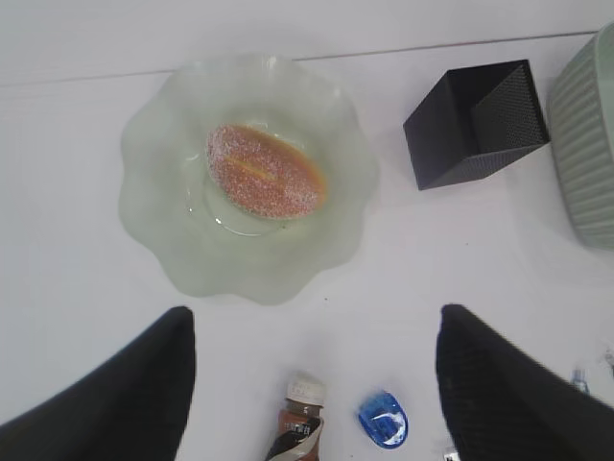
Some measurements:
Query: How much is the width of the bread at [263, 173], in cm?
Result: 6.7 centimetres
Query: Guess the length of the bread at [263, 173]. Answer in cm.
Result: 11.0 centimetres
